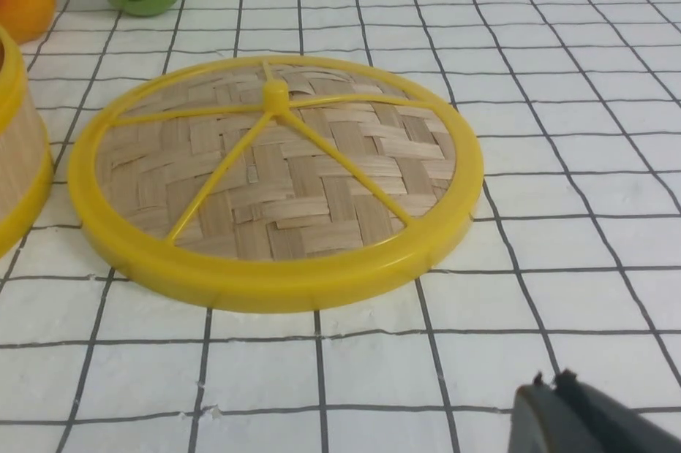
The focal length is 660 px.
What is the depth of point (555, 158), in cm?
38.6
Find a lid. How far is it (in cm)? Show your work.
Pixel: (276, 158)
Edge pixels: (70, 174), (474, 145)
Apparent size = sqrt((474 - 70)^2 + (174 - 145)^2) = 405 px
True size: about 22.0 cm
Depth = focal length * true size / apparent size = 660 * 22.0 / 405 = 35.9 cm
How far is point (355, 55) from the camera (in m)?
0.49
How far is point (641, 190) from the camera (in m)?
0.36
